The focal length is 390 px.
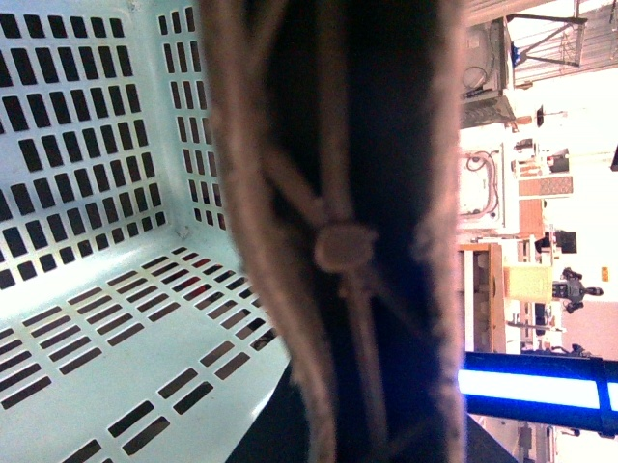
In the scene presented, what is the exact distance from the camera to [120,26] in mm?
271

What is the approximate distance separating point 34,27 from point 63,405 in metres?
0.230

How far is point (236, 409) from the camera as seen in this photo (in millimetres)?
74

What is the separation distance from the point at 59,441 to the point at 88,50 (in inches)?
9.57

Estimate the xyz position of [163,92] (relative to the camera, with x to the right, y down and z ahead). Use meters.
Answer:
(-0.113, -0.112, 0.298)

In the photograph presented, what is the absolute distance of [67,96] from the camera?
25.9 centimetres

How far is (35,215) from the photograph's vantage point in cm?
26.6

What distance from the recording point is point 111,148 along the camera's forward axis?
11.40 inches

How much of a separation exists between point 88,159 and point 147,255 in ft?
0.299

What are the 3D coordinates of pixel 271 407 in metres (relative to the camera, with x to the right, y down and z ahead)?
(-0.008, 0.039, 0.086)

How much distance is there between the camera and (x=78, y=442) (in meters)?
0.199

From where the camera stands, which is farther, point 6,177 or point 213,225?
point 213,225

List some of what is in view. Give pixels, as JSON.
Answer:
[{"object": "brown latticed handle", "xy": [338, 241]}]

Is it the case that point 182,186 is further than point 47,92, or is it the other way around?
point 182,186

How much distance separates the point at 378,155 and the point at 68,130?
0.275 metres

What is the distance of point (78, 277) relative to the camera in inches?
11.79

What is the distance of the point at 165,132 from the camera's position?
313mm
